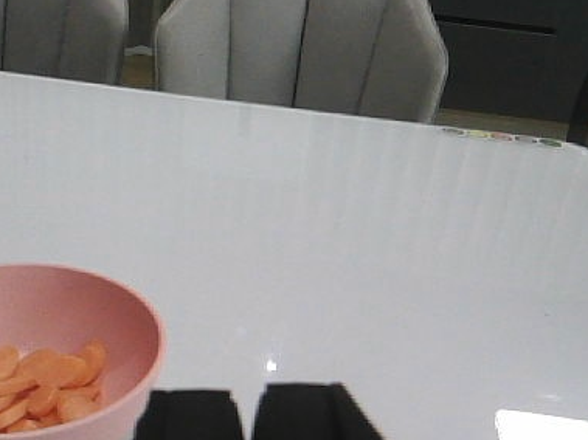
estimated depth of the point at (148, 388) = 32.5cm
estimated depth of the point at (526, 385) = 46.4cm
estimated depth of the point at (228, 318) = 47.8cm
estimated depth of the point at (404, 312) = 51.9cm
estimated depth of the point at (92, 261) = 51.7cm
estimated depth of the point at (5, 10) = 133.2cm
